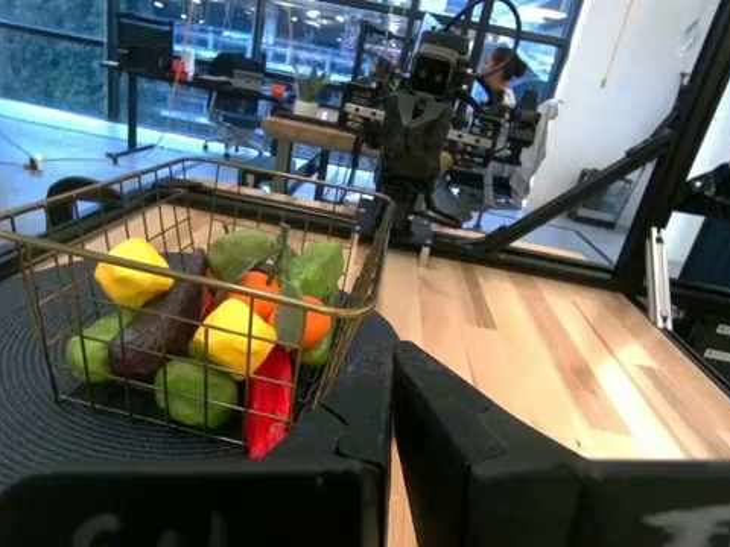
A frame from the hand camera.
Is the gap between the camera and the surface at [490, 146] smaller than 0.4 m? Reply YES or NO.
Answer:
NO
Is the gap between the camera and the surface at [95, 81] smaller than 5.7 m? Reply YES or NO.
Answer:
YES
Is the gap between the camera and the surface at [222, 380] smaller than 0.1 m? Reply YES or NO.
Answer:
NO
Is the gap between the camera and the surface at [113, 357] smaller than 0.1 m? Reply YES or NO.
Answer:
NO
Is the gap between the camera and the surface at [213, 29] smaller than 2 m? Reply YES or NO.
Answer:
NO
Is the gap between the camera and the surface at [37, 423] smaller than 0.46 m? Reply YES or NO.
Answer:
YES
